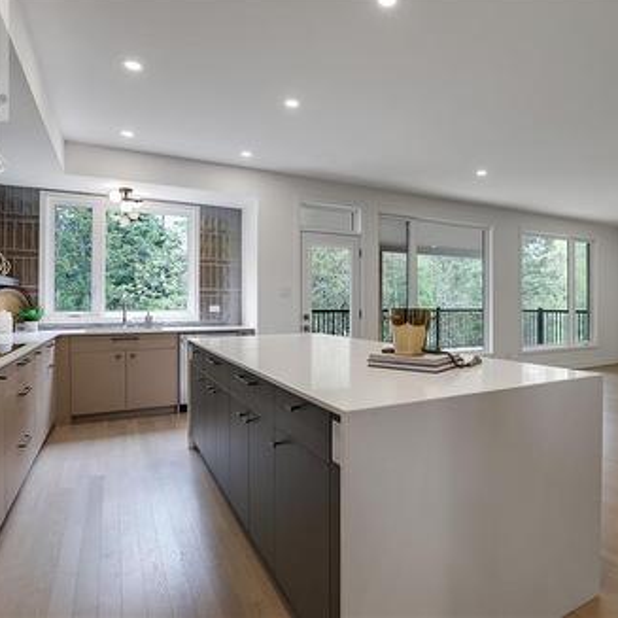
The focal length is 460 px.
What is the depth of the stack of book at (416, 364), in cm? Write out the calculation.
Edge pixels: (367, 362), (454, 363)
True size ≈ 37.1 cm
Apparent size = √((454 − 367)² + (363 − 362)²) = 87 px
Distance from the camera = focal length × true size / apparent size = 460 × 37.1 / 87 = 196.2 cm
